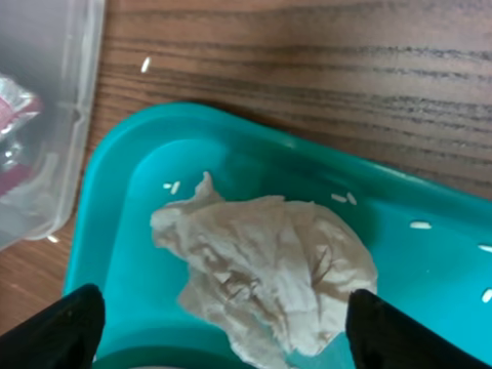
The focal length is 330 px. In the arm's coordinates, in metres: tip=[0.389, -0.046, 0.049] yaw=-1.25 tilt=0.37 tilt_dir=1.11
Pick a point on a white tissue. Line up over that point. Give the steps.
White tissue: at (277, 256)
Spot straight below the gripper: (227, 294)
Error right in the picture ~ 0.015 m
Error up in the picture ~ 0.012 m
Picture right, in the arm's axes = (cos(yaw), sin(yaw)) = (cos(-1.25), sin(-1.25)) = (0.315, -0.949)
Picture up, in the arm's axes = (-sin(yaw), cos(yaw)) = (0.949, 0.315)
Move = error right * picture right + error up * picture up = 0.015 * (0.315, -0.949) + 0.012 * (0.949, 0.315) = (0.016, -0.010) m
New position = tip + move = (0.389, -0.046) + (0.016, -0.010) = (0.405, -0.056) m
Distance to move = sqrt(0.016**2 + (-0.010)**2) = 0.019 m
Lined up before the move (within 0.02 m)? 0.019 < 0.02, so yes
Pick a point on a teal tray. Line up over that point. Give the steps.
Teal tray: at (180, 139)
Spot straight below the gripper: (227, 294)
Error right in the picture ~ -0.034 m
Error up in the picture ~ 0.043 m
Picture right, in the arm's axes = (cos(yaw), sin(yaw)) = (cos(-1.25), sin(-1.25)) = (0.315, -0.949)
Picture up, in the arm's axes = (-sin(yaw), cos(yaw)) = (0.949, 0.315)
Move = error right * picture right + error up * picture up = -0.034 * (0.315, -0.949) + 0.043 * (0.949, 0.315) = (0.030, 0.046) m
New position = tip + move = (0.389, -0.046) + (0.030, 0.046) = (0.419, 0.000) m
Distance to move = sqrt(0.030**2 + 0.046**2) = 0.055 m
Lined up before the move (within 0.02 m)? 0.055 >= 0.02, so no
